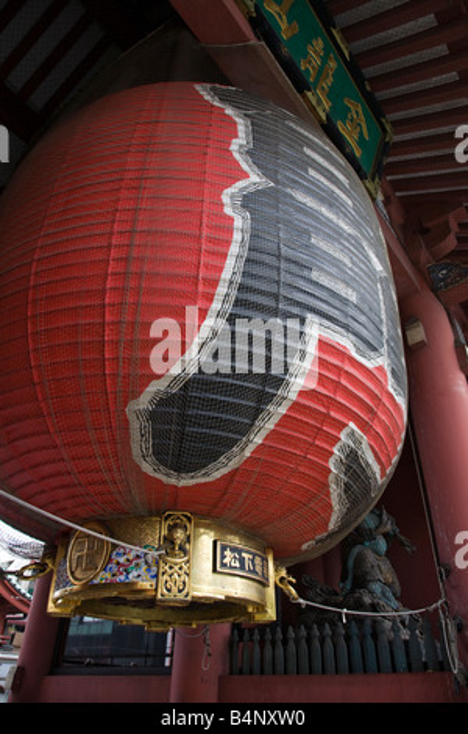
Let me know the length of the gold metal base of lantern. (Unit: m) Just the number.
=> 1.49
If I'm looking through this camera, how far away is the gold metal base of lantern, in m? Just the number.
=> 4.33
